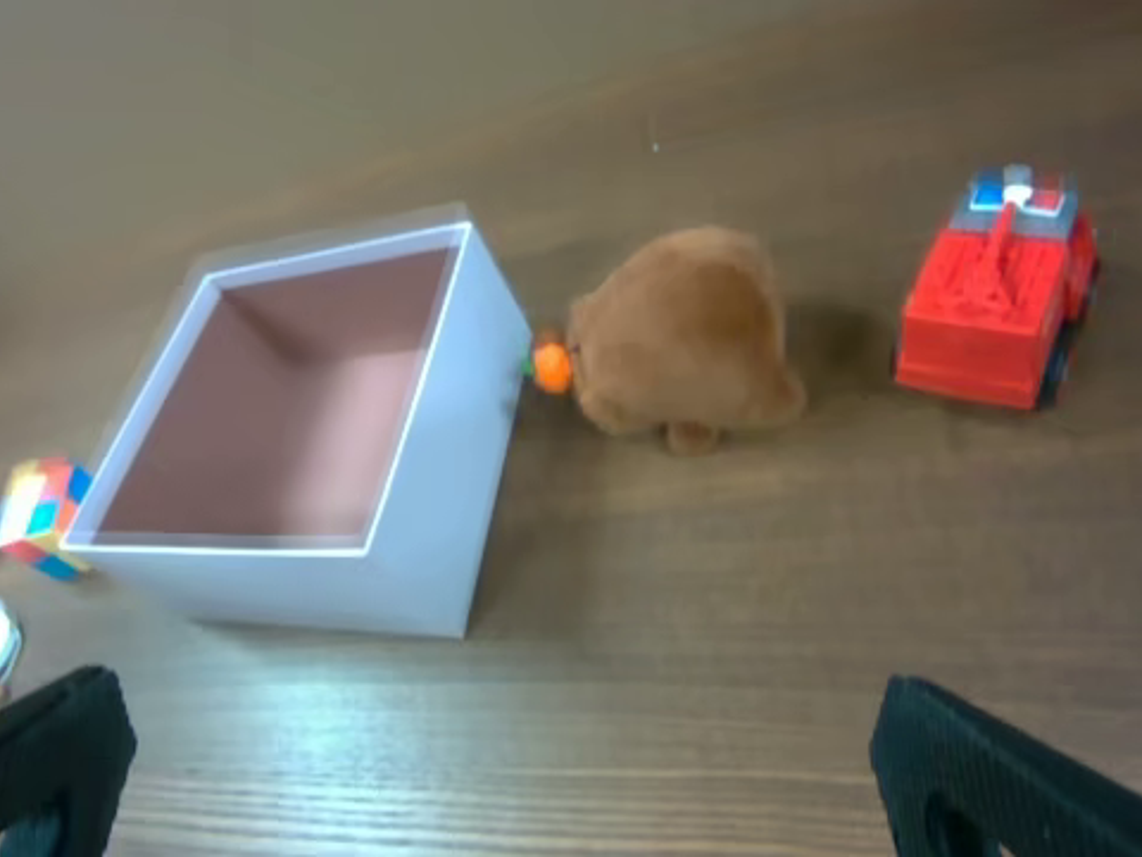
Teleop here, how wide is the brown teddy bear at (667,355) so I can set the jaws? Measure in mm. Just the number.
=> 118
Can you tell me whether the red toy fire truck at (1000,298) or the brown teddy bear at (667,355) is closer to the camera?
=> red toy fire truck
